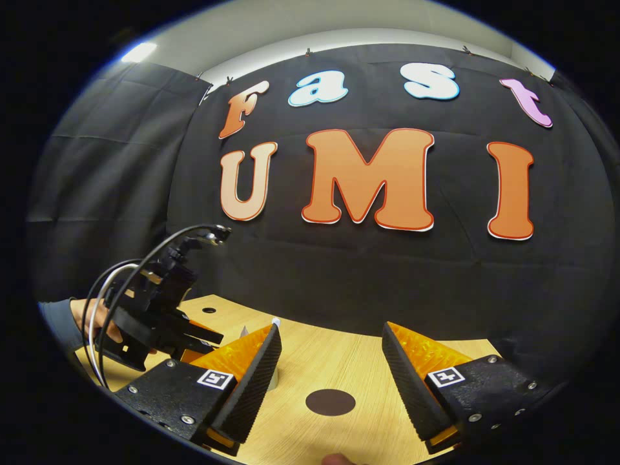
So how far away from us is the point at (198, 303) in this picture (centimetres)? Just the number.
80.3
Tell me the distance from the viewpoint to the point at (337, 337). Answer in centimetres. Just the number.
62.3
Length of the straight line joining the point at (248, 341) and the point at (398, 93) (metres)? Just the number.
0.728
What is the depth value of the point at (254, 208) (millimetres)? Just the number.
733
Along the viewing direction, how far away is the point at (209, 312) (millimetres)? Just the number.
727
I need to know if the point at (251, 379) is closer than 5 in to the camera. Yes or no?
yes
